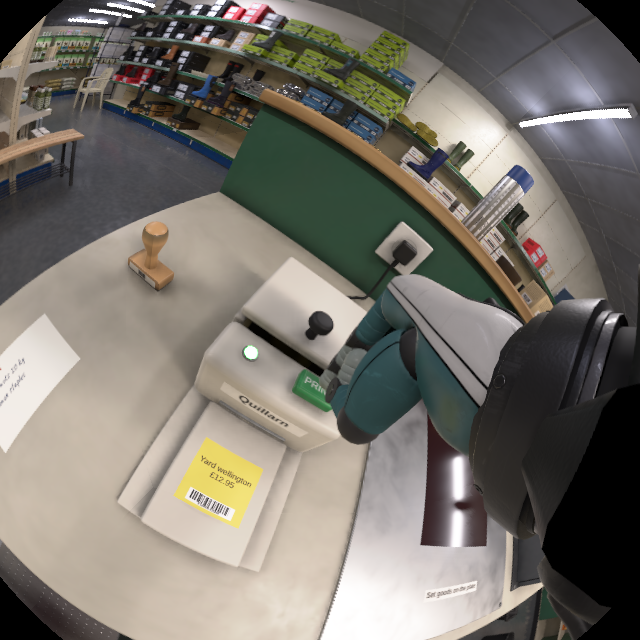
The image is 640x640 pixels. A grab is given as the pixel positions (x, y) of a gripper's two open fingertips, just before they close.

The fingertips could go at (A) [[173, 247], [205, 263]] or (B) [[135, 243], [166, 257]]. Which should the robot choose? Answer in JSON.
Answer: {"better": "B", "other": "misses"}

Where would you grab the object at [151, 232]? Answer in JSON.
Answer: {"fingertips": [[136, 234], [171, 261]]}

